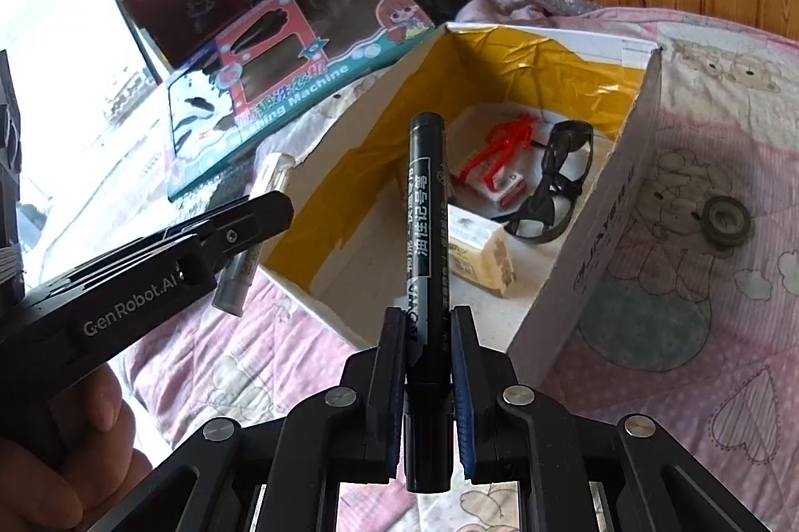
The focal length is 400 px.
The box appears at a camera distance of 21.6 cm.
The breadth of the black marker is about 1.3 cm.
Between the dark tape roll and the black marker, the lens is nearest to the black marker.
